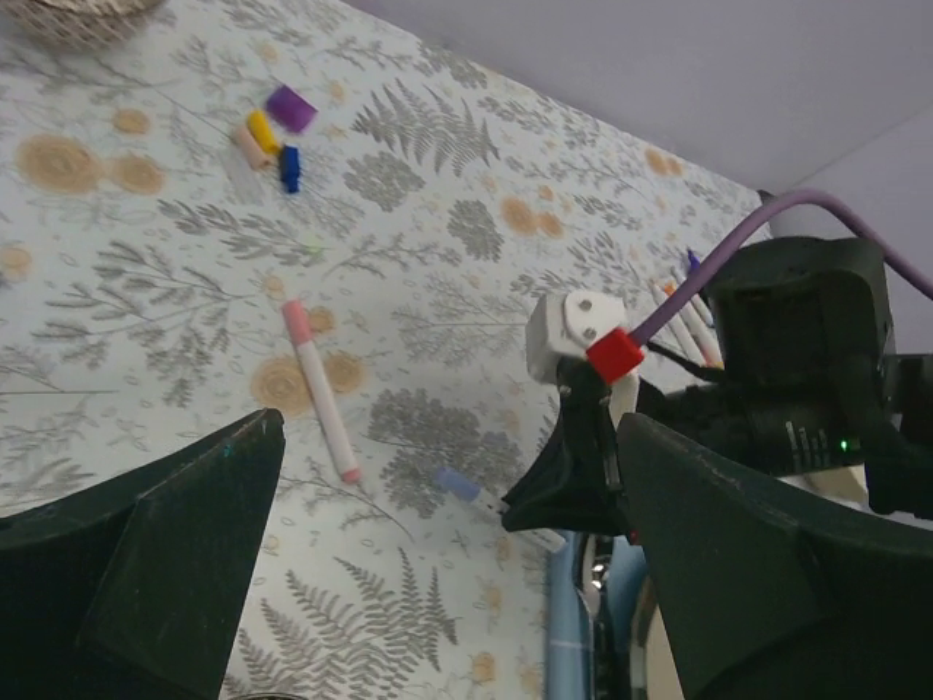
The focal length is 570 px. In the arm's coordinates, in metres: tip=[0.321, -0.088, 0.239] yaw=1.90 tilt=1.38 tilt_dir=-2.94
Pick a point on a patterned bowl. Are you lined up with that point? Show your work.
Patterned bowl: pixel (76, 25)
Spot straight below the gripper: (231, 536)
Error right in the image ~ -0.144 m
Error up in the image ~ 0.250 m
Image right, in the arm's axes = (cos(yaw), sin(yaw)) = (cos(1.90), sin(1.90)) = (-0.323, 0.946)
Image up, in the arm's axes = (-sin(yaw), cos(yaw)) = (-0.946, -0.323)
Move = error right * image right + error up * image up = -0.144 * (-0.323, 0.946) + 0.250 * (-0.946, -0.323) = (-0.190, -0.217) m
Goal = tip + move = (0.321, -0.088) + (-0.190, -0.217) = (0.131, -0.305) m
Length of the move = sqrt((-0.190)**2 + (-0.217)**2) = 0.288 m
Lined up (within 0.02 m)? 0.288 >= 0.02, so no
